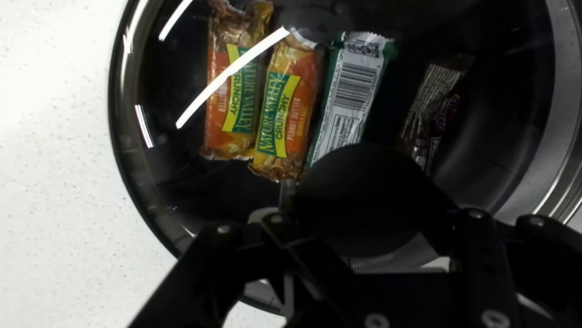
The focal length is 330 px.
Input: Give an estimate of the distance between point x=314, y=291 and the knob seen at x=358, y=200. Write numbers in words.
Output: sixty-eight millimetres
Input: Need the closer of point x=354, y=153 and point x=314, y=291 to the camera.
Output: point x=314, y=291
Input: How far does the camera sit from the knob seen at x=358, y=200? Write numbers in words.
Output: one hundred forty-four millimetres
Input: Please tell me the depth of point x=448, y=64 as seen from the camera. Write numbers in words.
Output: two hundred thirty-one millimetres
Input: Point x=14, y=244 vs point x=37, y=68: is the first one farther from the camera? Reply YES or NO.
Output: YES
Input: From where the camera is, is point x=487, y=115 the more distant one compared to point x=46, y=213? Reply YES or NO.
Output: NO
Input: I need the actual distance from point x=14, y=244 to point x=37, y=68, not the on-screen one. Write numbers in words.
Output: two hundred nine millimetres
